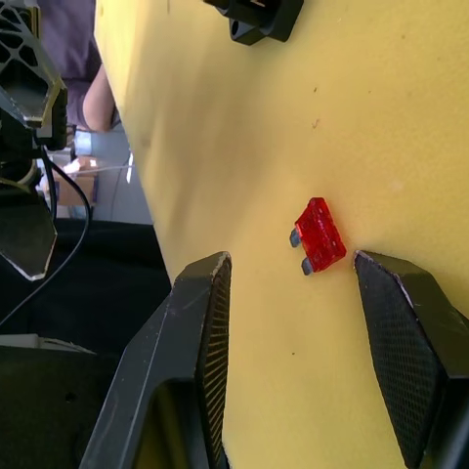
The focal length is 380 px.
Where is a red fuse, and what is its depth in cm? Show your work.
Pixel: (319, 234)
Endpoints: (303, 211), (327, 267)
Size in the image = √((327 − 303)² + (267 − 211)²) = 61 px
Actual size ≈ 1.9 cm
Distance = focal length × actual size / size in the image = 380 × 1.9 / 61 = 11.8 cm
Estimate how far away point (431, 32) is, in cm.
8.8
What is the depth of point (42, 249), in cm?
17.4
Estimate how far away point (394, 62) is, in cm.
9.6
